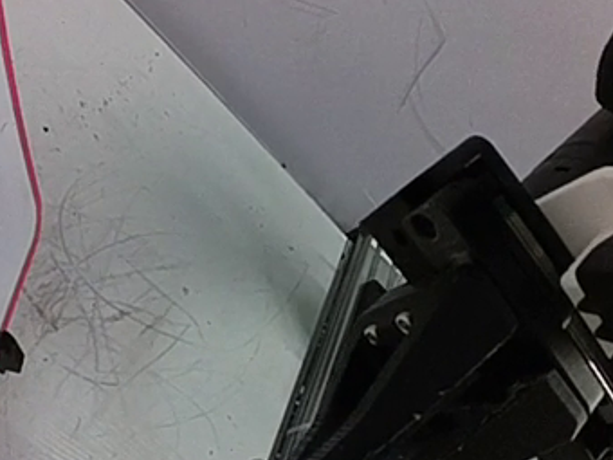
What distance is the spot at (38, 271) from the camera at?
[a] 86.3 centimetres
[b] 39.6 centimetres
[b] 39.6 centimetres
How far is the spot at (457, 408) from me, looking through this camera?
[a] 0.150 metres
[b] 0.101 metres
[a] 0.150 metres
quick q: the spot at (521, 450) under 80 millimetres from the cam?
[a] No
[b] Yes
[a] No
